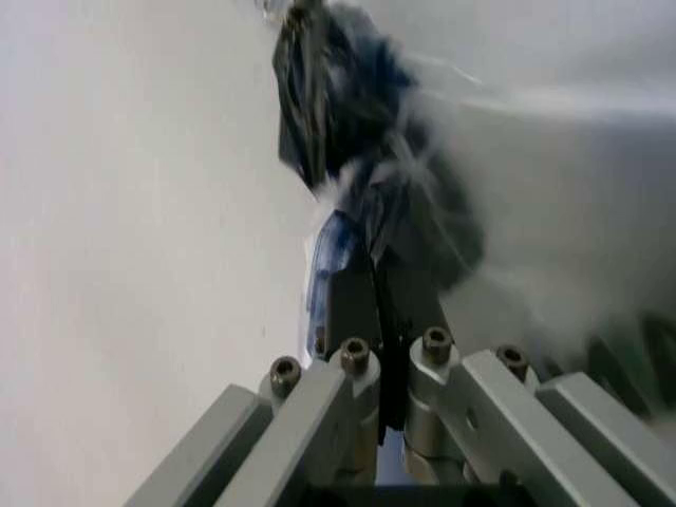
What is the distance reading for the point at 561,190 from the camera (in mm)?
130

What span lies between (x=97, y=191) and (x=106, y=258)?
1.73 inches

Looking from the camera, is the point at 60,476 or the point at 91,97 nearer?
the point at 91,97

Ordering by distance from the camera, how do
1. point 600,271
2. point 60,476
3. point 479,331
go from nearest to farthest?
point 600,271 → point 479,331 → point 60,476

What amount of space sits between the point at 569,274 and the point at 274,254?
158 millimetres

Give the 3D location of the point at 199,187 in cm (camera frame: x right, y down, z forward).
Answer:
(-9.4, -3.6, 23.5)

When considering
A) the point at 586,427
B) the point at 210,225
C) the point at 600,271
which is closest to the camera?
the point at 586,427

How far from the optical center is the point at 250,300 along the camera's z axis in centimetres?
23.8

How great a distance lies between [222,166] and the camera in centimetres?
22.3

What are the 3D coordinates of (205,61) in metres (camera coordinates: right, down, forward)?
(-0.081, -0.091, 0.211)

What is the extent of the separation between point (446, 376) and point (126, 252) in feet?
0.933

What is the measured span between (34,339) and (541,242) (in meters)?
0.491

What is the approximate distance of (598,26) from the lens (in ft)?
0.431

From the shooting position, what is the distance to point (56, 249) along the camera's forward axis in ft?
1.061

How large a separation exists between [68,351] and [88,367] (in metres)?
0.031

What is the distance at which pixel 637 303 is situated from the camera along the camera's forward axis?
12.4 centimetres

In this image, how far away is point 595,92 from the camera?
13.0 centimetres

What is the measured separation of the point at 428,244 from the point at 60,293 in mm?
365

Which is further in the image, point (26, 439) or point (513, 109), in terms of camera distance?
point (26, 439)

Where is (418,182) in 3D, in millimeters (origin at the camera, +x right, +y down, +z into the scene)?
(37, -25, 154)

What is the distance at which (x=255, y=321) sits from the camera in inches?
9.48

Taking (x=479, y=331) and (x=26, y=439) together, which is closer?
(x=479, y=331)

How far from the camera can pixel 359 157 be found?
13.9 centimetres
